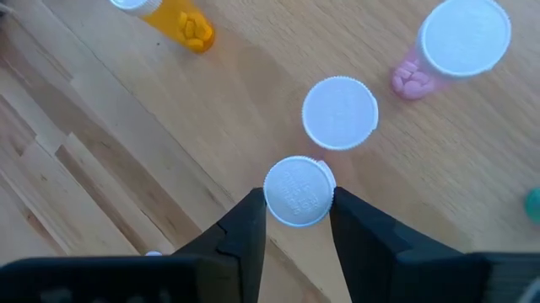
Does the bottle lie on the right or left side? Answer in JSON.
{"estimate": "left"}
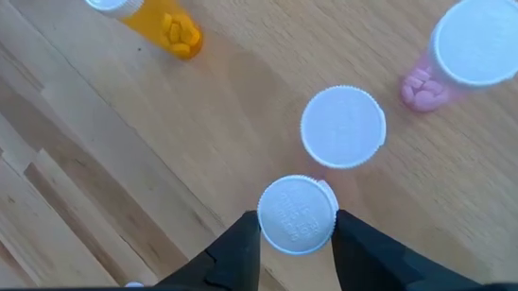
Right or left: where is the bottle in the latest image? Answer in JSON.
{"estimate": "left"}
